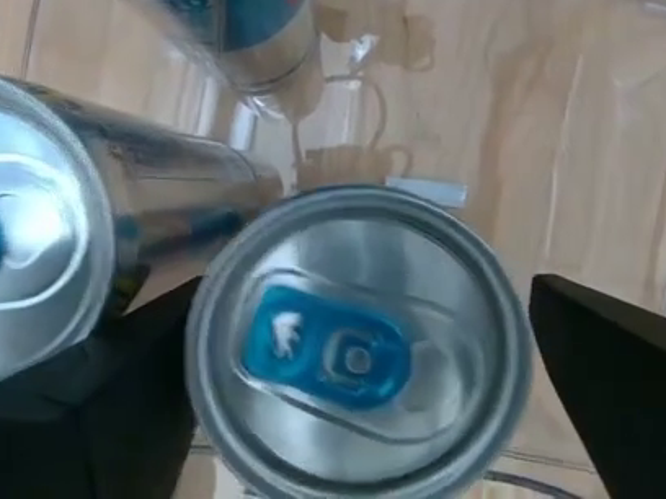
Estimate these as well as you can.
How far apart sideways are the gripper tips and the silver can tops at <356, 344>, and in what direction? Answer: left by 0.6 centimeters
